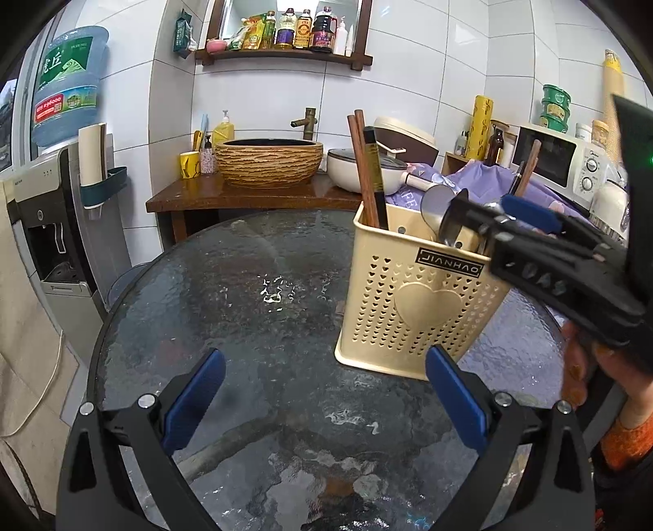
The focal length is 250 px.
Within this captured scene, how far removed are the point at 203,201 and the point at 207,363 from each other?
713mm

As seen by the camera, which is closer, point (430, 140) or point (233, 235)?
point (233, 235)

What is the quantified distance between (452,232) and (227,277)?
31.7 centimetres

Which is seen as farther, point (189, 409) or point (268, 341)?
point (268, 341)

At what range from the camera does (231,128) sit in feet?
2.960

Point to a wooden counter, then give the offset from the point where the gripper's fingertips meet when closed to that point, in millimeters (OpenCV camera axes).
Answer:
[192,196], offset (-419, -284, 546)

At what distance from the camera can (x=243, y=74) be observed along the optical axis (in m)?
0.798

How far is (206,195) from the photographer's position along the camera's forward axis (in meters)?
0.691

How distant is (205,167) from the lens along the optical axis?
887 mm

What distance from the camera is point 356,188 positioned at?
0.777 meters

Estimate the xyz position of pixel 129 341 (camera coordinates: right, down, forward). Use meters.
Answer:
(-0.246, 0.082, 0.233)

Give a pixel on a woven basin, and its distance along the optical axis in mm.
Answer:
(269,161), 676 mm

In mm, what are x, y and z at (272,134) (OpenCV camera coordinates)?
(-246, -644, 994)

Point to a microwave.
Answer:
(559, 159)

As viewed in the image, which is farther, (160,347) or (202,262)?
(202,262)

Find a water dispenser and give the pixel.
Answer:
[53, 213]

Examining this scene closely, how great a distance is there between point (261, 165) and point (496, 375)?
2.464ft

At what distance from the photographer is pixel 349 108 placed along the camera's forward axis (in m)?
0.968

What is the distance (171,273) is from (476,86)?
1.619 meters

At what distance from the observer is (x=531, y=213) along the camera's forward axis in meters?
0.145

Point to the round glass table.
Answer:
(245,311)

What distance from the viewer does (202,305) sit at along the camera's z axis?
0.309 m

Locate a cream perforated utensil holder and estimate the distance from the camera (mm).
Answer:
[412,302], 195 mm
